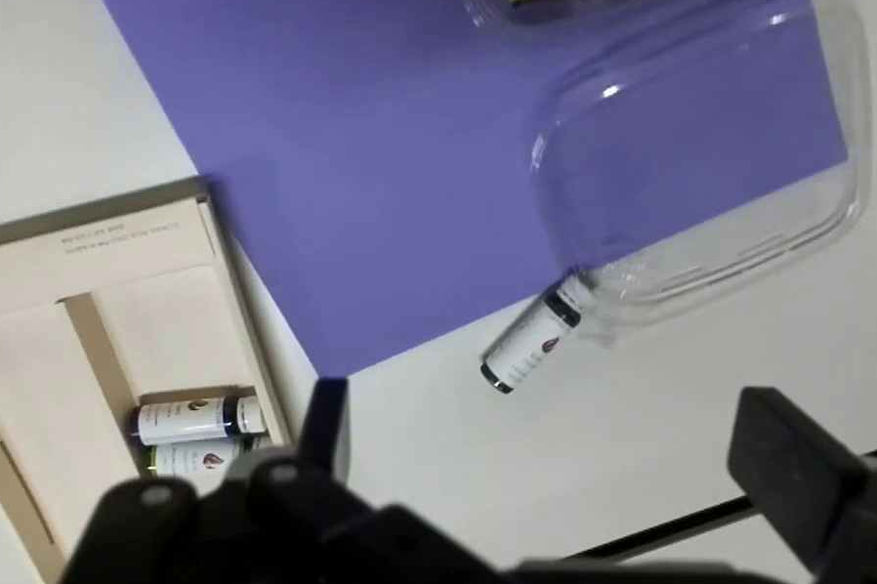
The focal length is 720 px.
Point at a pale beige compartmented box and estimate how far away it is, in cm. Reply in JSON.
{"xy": [47, 267], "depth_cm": 37.9}
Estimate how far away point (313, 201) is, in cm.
39.7
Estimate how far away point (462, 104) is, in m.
0.381
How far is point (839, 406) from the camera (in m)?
0.462
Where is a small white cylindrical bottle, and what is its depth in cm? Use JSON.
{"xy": [529, 347], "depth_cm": 41.2}
